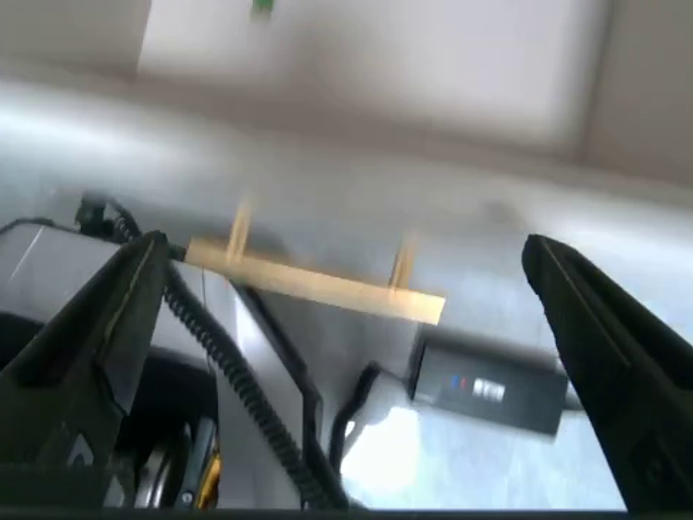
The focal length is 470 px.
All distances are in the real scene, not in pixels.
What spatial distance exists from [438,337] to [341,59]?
0.484 metres

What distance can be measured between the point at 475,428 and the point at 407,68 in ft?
1.875

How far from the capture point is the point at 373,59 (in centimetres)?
34.2

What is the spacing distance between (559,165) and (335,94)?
0.546ft

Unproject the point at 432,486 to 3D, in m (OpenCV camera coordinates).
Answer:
(0.132, 0.352, 0.742)

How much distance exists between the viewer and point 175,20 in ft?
1.125

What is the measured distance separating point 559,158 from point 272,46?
0.222m

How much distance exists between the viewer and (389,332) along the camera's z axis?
0.731 m

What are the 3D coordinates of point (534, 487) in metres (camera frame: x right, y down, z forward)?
(0.285, 0.347, 0.735)

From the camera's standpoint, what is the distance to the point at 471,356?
718 millimetres

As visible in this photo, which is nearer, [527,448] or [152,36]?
[152,36]

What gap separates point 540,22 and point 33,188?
2.432 feet

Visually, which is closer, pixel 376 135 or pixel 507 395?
pixel 376 135

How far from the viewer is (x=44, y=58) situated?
242 millimetres

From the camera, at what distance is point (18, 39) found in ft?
0.728

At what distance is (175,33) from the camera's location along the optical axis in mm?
343

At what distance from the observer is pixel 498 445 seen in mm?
729

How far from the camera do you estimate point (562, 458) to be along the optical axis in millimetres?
731

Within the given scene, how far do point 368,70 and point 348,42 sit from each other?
25mm

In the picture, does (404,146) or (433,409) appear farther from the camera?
(433,409)

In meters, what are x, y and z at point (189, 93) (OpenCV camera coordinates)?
(-0.118, -0.125, 0.343)
